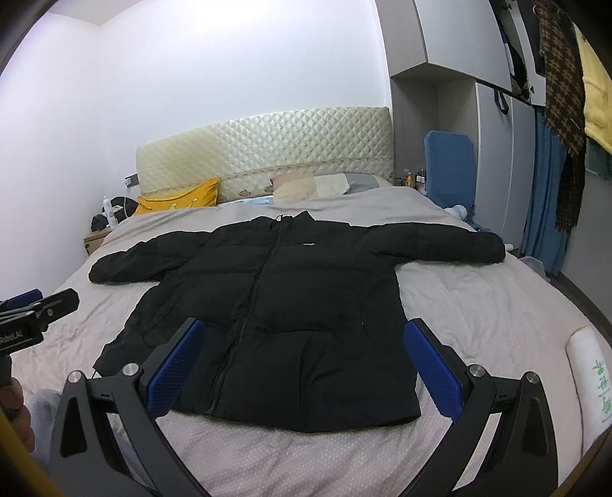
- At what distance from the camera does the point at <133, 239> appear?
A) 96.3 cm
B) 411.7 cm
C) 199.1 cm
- A)
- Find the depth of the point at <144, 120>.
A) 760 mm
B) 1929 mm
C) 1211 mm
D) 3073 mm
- C)
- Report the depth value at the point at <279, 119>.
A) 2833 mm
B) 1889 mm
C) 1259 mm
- C)
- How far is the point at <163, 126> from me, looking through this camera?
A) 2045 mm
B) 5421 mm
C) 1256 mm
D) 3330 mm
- C)
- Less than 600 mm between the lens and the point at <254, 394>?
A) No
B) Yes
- B)
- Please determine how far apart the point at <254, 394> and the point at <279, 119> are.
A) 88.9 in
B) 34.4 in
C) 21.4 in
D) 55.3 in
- D)
